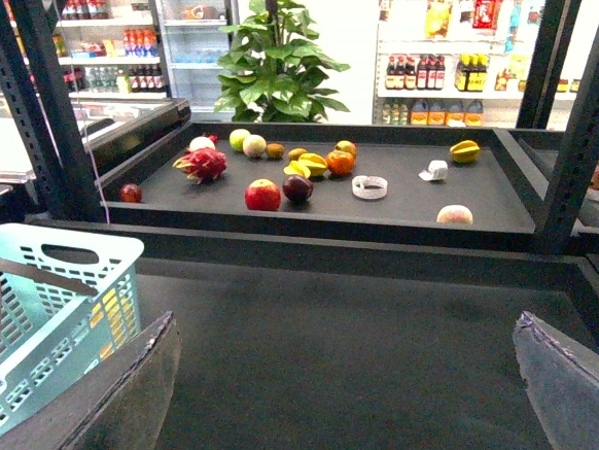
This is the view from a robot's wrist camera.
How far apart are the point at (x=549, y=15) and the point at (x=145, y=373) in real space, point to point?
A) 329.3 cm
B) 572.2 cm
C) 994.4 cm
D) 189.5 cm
D) 189.5 cm
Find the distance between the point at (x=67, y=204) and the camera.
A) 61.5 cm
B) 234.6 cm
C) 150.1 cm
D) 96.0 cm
D) 96.0 cm
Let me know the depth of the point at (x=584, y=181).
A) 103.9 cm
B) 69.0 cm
B) 69.0 cm
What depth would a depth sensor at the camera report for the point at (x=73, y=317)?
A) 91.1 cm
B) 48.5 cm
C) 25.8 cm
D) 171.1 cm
B) 48.5 cm
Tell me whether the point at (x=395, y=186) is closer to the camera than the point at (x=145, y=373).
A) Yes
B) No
B) No
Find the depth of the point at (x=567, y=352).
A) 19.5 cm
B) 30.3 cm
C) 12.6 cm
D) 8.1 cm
D) 8.1 cm
